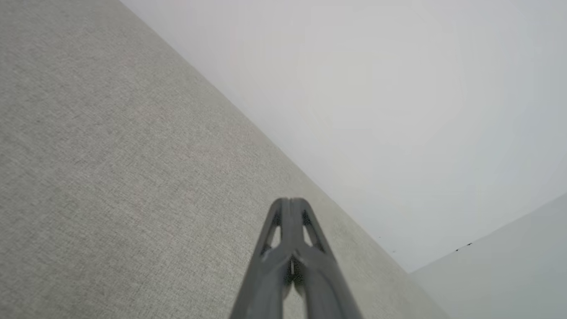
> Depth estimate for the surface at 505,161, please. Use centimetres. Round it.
Roughly 68 centimetres.
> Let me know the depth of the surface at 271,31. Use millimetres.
Roughly 581 millimetres.
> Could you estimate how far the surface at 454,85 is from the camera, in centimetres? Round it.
Roughly 60 centimetres.
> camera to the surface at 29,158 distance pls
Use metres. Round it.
Roughly 0.19 metres.
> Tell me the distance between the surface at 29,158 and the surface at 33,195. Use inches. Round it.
Roughly 1 inch.
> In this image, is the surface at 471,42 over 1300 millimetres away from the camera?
No.
